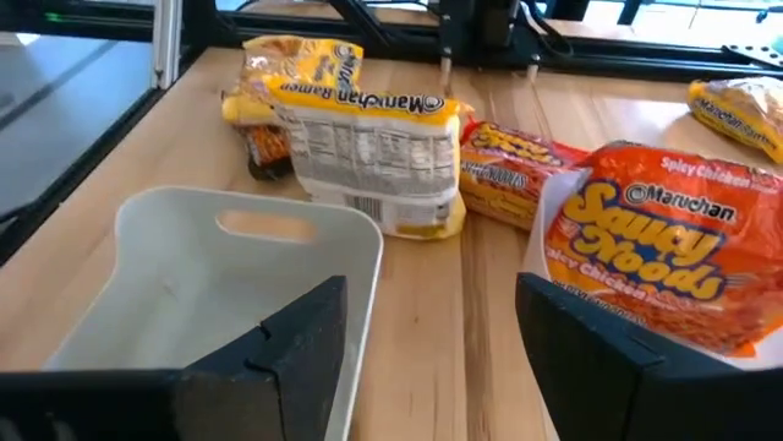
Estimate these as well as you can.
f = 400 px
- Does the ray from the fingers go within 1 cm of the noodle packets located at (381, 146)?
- Nope.
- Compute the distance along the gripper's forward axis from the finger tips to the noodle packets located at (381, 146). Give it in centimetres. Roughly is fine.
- 15 cm.
